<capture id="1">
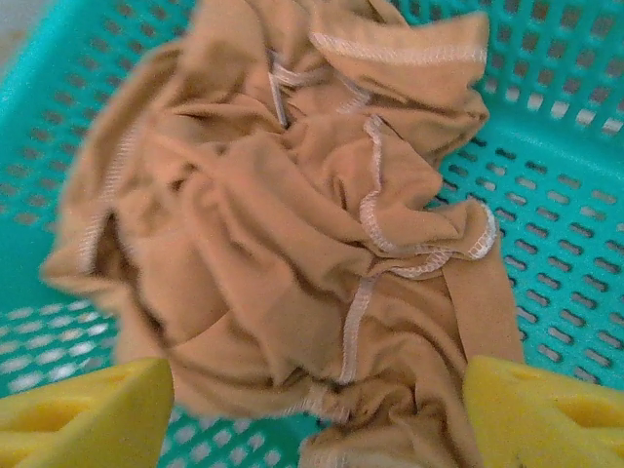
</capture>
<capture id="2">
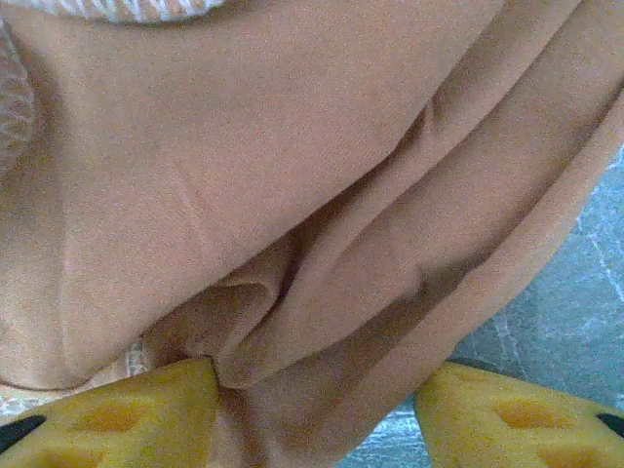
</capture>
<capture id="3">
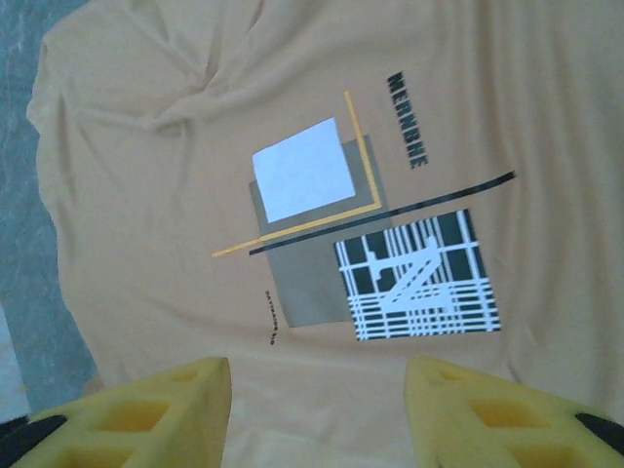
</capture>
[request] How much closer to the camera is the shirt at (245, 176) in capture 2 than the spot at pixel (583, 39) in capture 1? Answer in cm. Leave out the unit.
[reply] 6.3
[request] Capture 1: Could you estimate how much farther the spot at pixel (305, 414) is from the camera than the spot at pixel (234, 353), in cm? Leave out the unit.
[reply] 3.3
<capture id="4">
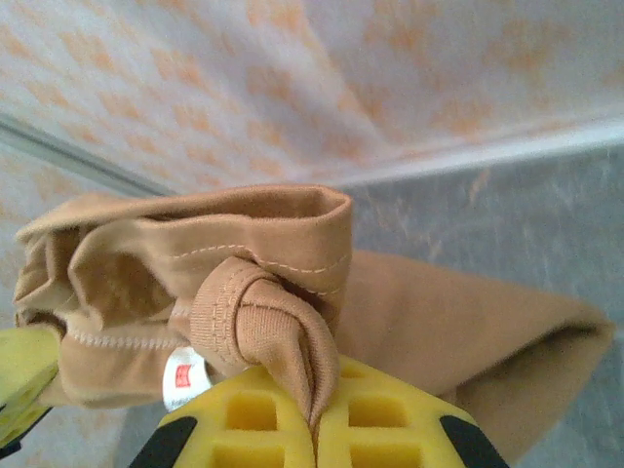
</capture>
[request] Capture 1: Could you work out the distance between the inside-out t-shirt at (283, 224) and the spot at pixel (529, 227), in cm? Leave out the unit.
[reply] 11.7
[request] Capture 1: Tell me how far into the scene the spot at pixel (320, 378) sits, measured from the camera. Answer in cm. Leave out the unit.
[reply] 17.2
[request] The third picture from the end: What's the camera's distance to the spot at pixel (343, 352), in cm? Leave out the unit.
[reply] 8.9
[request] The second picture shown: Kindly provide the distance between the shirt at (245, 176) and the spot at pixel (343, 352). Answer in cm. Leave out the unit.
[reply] 4.7
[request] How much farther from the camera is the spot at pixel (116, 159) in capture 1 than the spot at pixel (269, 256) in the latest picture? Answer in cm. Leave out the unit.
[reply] 11.3
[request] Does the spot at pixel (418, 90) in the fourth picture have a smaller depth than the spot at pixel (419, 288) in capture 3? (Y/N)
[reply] N.
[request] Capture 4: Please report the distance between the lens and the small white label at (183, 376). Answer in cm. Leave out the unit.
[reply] 14.0
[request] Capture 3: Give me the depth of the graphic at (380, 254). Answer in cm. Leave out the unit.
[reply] 19.5
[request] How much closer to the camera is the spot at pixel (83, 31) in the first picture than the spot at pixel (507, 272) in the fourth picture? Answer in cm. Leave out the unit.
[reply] 15.0
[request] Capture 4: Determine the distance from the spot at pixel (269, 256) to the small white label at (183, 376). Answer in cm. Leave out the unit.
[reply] 8.3
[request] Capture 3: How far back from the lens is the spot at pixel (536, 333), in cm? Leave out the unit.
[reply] 16.1
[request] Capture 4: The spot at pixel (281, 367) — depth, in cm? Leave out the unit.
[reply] 7.2
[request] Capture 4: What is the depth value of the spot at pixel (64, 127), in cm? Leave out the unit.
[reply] 56.1
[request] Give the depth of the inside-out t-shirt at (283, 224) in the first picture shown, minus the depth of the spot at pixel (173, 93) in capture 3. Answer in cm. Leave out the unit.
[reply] -11.6
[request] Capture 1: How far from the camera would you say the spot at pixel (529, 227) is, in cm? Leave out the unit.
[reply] 17.9
